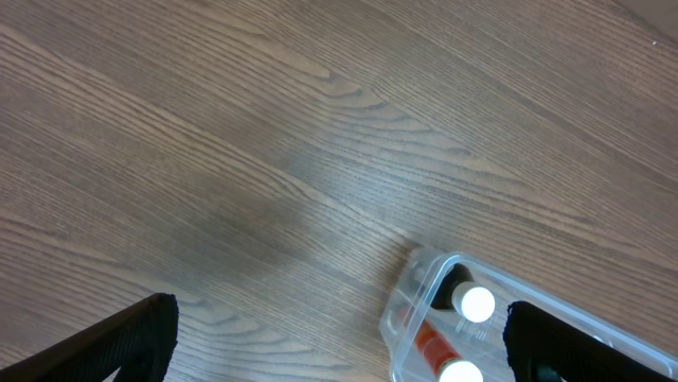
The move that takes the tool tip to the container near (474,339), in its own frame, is 16 cm to the right, 27 cm down and 22 cm forward.
